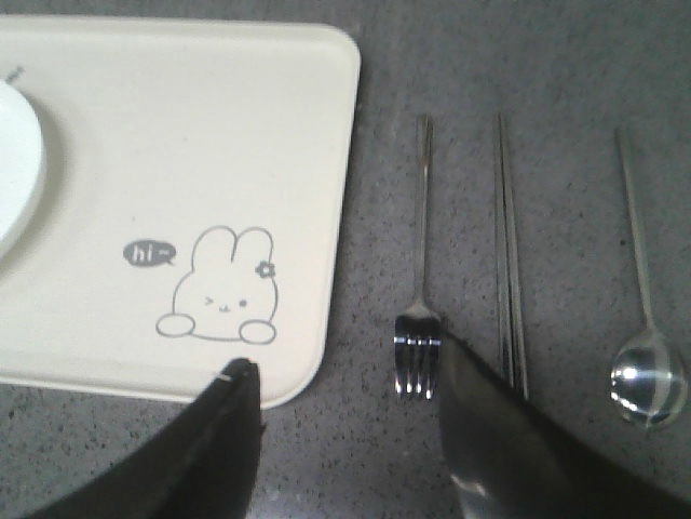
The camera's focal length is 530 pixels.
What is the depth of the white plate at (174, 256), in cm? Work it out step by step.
True size ≈ 18.9 cm
Edges: (40, 206), (339, 217)
Size in pixels = sqrt((339 - 40)^2 + (217 - 206)^2) = 299 px
Distance from the camera = focal length * true size / size in pixels = 530 * 18.9 / 299 = 33.5 cm
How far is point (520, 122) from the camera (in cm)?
34.2
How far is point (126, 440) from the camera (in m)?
0.28
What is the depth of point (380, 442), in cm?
26.8
